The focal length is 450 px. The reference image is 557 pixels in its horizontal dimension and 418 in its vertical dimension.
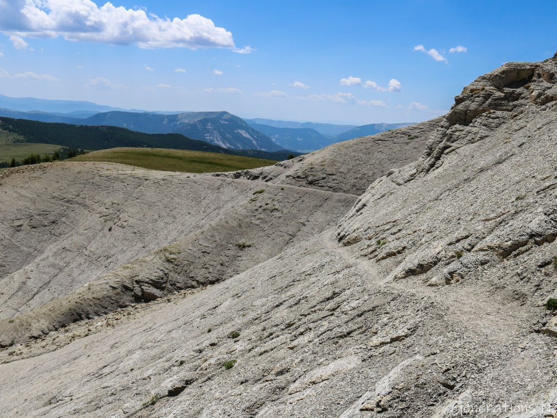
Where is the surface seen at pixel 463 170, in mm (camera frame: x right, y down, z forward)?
(14408, -2979, 35267)

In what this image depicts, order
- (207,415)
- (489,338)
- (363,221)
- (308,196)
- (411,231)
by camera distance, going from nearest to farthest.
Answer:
(489,338), (207,415), (411,231), (363,221), (308,196)

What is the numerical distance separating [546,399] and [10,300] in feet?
194

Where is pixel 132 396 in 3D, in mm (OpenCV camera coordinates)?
(-7259, 9287, 22475)

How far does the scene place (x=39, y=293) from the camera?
2195 inches

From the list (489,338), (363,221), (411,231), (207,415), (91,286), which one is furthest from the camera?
(91,286)

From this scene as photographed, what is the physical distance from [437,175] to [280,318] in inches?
850

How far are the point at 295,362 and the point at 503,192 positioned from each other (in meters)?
15.7

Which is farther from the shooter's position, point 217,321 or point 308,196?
point 308,196

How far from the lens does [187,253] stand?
51456mm

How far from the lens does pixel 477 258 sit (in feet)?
64.8

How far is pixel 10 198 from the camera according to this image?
73.9 meters

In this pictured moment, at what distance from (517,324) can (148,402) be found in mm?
16230

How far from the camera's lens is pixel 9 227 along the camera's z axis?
6833 centimetres

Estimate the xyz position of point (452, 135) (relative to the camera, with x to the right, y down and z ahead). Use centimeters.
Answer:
(1640, -690, 4271)

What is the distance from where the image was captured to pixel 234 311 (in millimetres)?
28497

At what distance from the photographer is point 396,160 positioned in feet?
216

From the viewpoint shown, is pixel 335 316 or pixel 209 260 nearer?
pixel 335 316

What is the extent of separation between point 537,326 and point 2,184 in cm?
8482

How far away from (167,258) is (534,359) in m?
42.0

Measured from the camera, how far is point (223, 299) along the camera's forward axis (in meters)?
33.1

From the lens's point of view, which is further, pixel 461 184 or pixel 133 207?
pixel 133 207

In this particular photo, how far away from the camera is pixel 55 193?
7489cm
